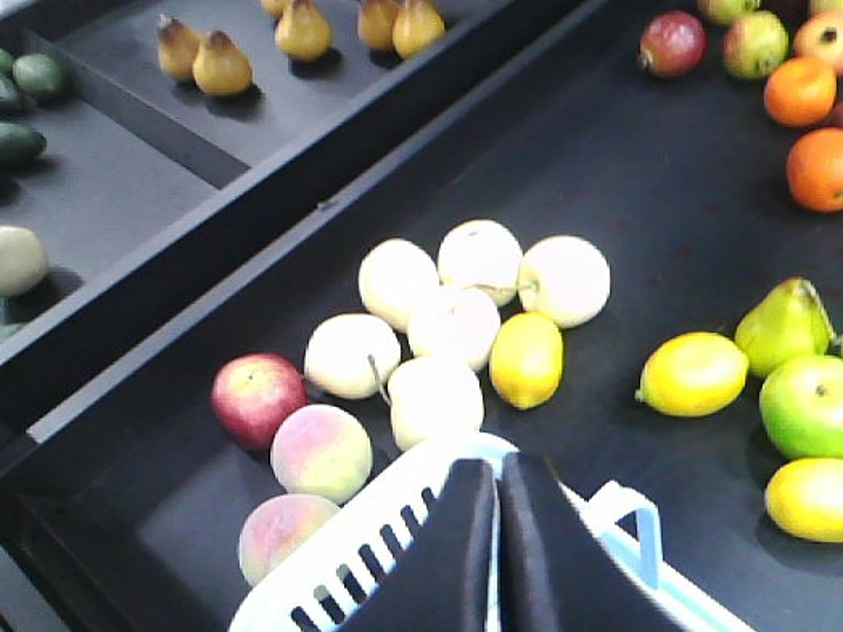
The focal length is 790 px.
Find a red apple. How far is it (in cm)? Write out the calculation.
Position in the image: (258, 398)
Edge pixels: (225, 427), (290, 362)
Size in the image = √((290 - 225)² + (427 - 362)²) = 92 px
Actual size ≈ 7.3 cm
Depth = focal length × actual size / size in the image = 790 × 7.3 / 92 = 62.7 cm
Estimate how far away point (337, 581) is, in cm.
46.8
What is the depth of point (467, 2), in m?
1.113
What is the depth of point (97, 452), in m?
0.683
